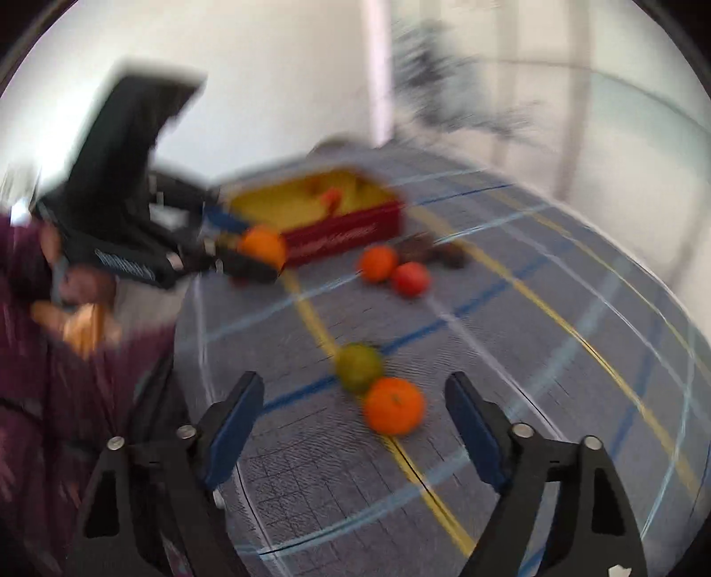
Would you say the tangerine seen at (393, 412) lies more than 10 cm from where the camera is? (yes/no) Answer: Yes
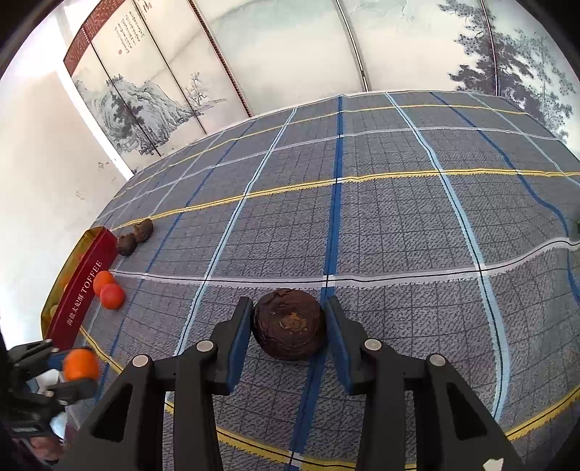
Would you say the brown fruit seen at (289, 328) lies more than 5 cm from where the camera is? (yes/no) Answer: Yes
